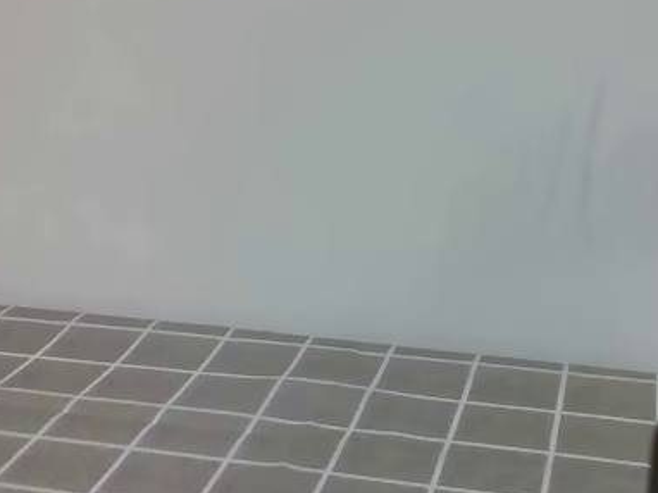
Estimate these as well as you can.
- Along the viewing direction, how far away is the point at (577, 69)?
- Around 20.2 inches
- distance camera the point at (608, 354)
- Around 22.2 inches
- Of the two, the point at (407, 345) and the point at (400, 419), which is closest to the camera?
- The point at (400, 419)
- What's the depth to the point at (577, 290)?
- Around 21.9 inches
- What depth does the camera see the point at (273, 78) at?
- Around 22.2 inches
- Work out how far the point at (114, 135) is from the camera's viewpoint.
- Around 23.8 inches
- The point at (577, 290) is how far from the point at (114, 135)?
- Around 10.8 inches
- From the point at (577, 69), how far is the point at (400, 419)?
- Around 7.6 inches
